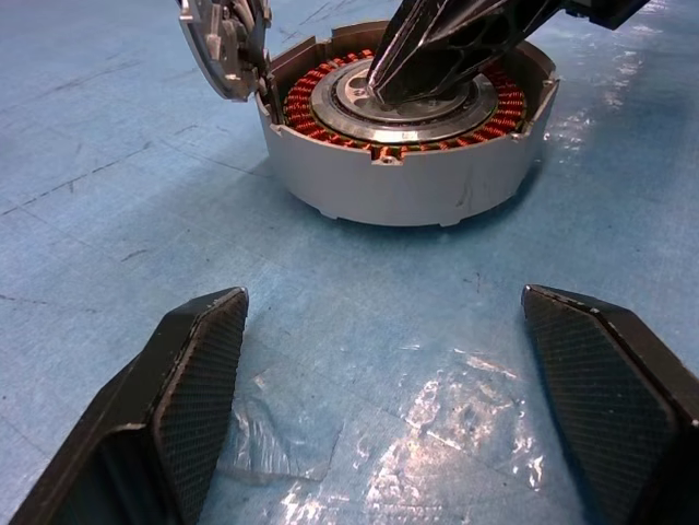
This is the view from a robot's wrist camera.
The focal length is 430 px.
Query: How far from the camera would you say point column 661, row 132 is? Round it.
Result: 0.16 m.
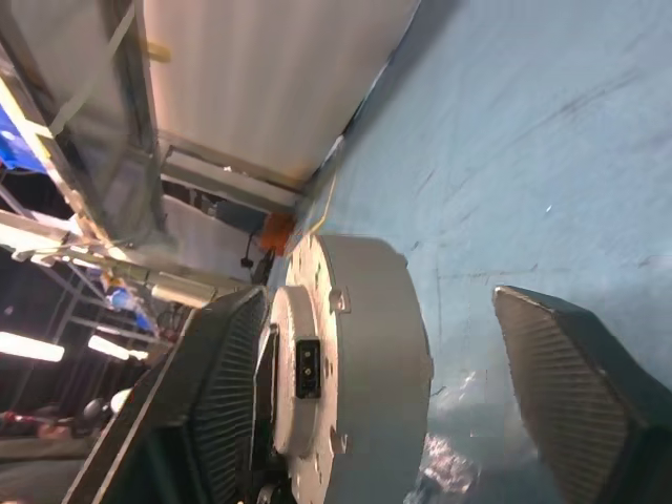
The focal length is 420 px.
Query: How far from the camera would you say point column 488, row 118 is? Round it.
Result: 0.29 m.
